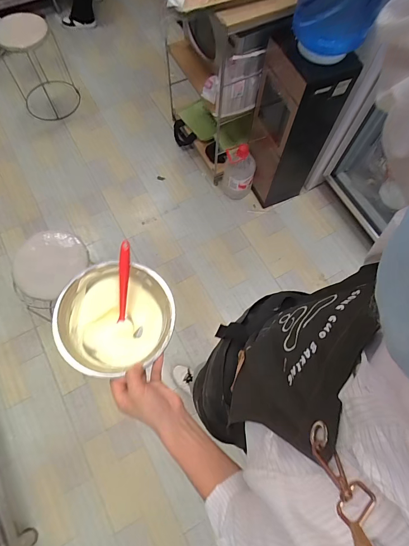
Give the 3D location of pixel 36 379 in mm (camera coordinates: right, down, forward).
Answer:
(-766, 483, 1437)

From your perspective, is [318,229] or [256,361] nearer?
[256,361]

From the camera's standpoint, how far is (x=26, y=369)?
144.4 cm

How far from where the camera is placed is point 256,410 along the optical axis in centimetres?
36.3

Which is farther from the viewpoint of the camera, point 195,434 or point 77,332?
point 77,332

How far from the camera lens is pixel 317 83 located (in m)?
1.065

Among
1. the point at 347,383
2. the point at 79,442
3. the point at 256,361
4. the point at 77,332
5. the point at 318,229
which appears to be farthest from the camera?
the point at 318,229

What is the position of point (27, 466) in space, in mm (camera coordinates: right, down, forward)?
(-711, 779, 1267)

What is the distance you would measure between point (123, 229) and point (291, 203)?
93.2 centimetres

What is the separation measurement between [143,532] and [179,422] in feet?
3.796

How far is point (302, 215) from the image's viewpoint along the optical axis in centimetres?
170.9

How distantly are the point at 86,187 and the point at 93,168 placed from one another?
4.69 inches

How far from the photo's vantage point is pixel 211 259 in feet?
5.442

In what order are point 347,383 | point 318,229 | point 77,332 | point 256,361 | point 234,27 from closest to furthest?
1. point 347,383
2. point 256,361
3. point 77,332
4. point 234,27
5. point 318,229

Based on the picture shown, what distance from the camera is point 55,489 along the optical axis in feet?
4.179

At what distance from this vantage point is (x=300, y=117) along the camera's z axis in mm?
1218

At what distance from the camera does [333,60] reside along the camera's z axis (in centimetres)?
104.5

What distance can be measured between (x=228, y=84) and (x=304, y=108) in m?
0.308

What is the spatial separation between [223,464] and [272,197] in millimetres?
1480

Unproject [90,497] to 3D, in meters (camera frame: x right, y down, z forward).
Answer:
(-0.466, 0.915, 1.285)

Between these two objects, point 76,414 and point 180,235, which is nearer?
point 76,414

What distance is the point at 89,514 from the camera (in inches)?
49.77

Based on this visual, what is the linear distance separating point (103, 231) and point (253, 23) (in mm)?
1159
